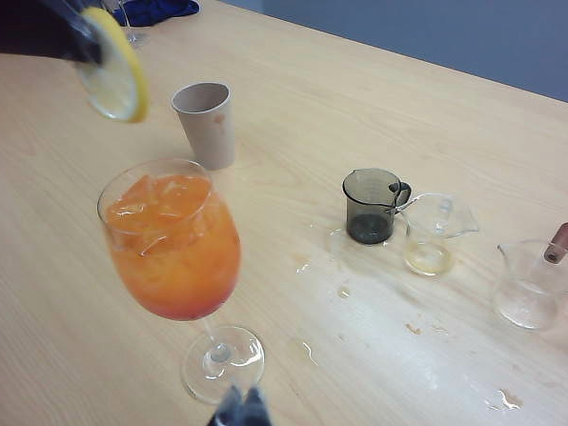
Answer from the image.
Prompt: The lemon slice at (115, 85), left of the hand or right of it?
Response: left

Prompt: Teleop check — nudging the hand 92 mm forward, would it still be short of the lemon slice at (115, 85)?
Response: Yes.

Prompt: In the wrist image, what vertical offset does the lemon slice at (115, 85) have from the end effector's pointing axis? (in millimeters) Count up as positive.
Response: 32

